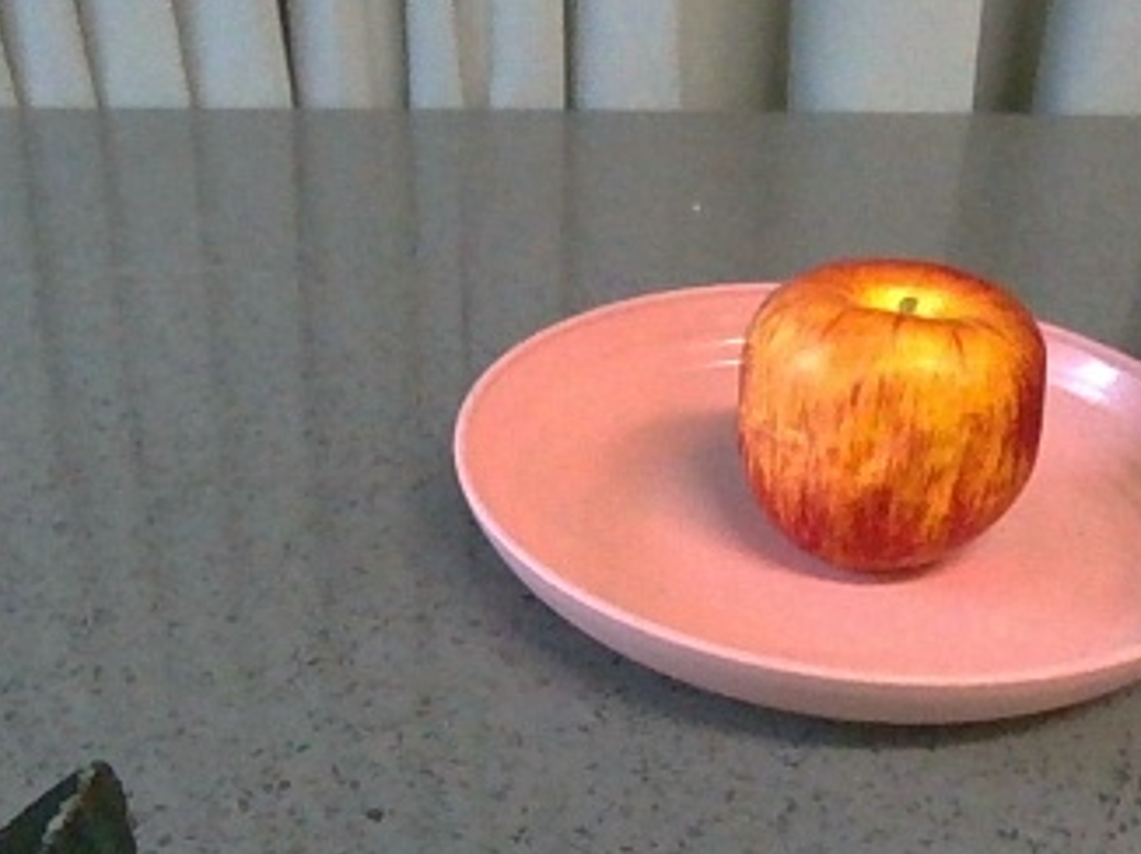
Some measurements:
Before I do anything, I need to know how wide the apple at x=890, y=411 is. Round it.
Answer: About 7 centimeters.
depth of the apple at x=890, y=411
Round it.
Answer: About 29 centimeters.
